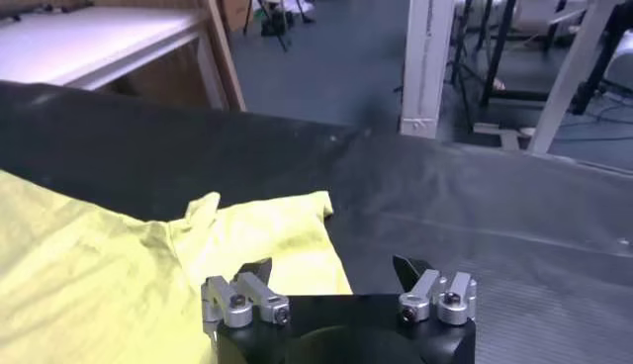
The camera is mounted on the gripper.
Tell me the distance between the camera and the sleeve located at [266, 232]. Measure in mm. Reply in plain English.

The z-distance from the camera to the sleeve located at [266, 232] is 299 mm.

